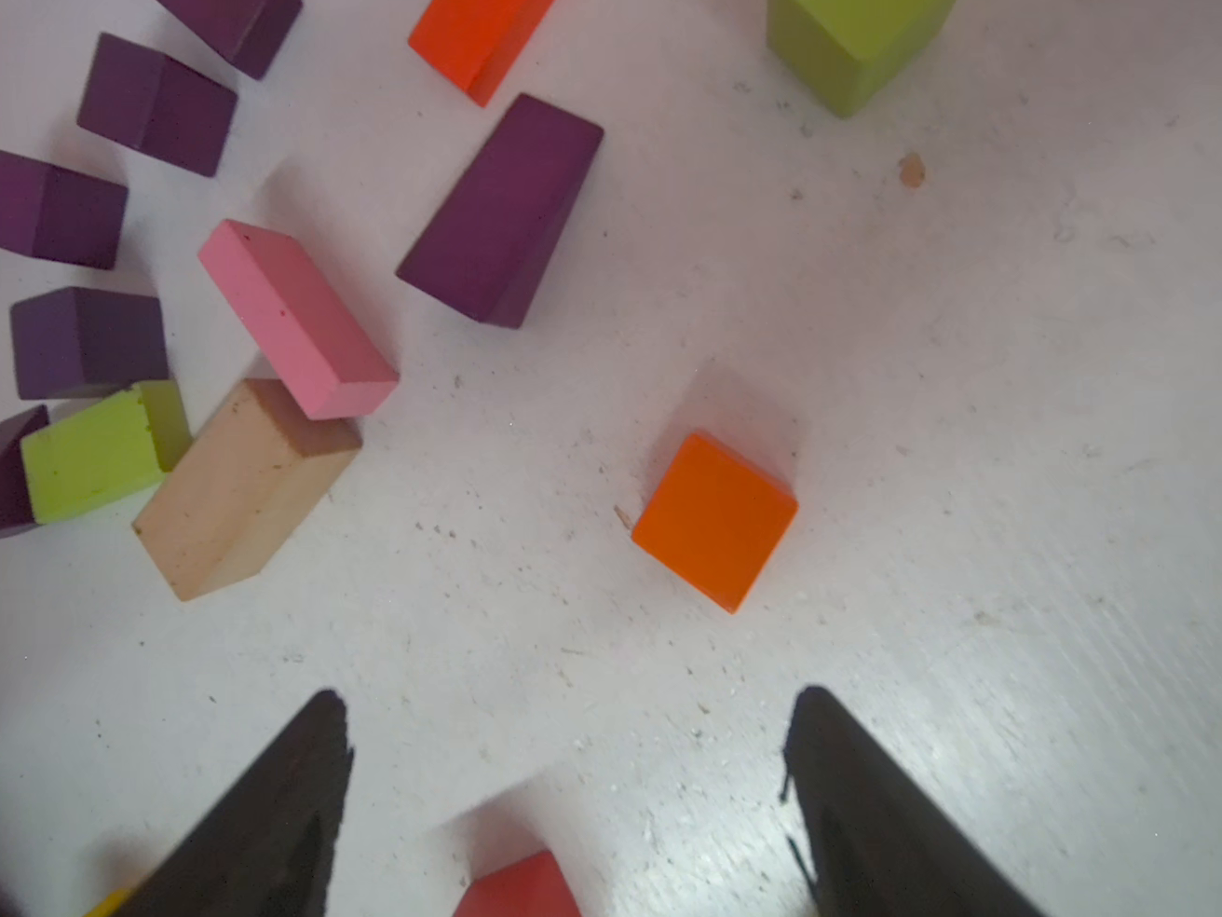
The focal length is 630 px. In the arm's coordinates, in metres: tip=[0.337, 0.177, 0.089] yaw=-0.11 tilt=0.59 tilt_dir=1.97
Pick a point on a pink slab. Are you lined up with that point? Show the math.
Pink slab: at (300, 320)
Going straight down, the gripper lands at: (663, 576)
Error right in the image ≈ -0.098 m
Error up in the image ≈ 0.066 m
Image right, in the arm's axes = (cos(yaw), sin(yaw)) = (cos(-0.11), sin(-0.11)) = (0.994, -0.110)
Image up, in the arm's axes = (-sin(yaw), cos(yaw)) = (0.110, 0.994)
Move = error right · image right + error up · image up = -0.098 · (0.994, -0.110) + 0.066 · (0.110, 0.994) = (-0.090, 0.076) m
Target = tip + move = (0.337, 0.177) + (-0.090, 0.076) = (0.247, 0.253) m
Distance to move = √((-0.090)² + 0.076²) = 0.118 m
Lined up (within 0.02 m)? 0.118 ≥ 0.02, so no
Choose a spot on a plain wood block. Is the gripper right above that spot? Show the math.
Plain wood block: at (248, 487)
Going straight down, the gripper lands at: (663, 576)
Error right in the image ≈ -0.114 m
Error up in the image ≈ 0.021 m
Image right, in the arm's axes = (cos(yaw), sin(yaw)) = (cos(-0.11), sin(-0.11)) = (0.994, -0.110)
Image up, in the arm's axes = (-sin(yaw), cos(yaw)) = (0.110, 0.994)
Move = error right · image right + error up · image up = -0.114 · (0.994, -0.110) + 0.021 · (0.110, 0.994) = (-0.111, 0.033) m
Target = tip + move = (0.337, 0.177) + (-0.111, 0.033) = (0.226, 0.210) m
Distance to move = √((-0.111)² + 0.033²) = 0.116 m
Lined up (within 0.02 m)? 0.116 ≥ 0.02, so no
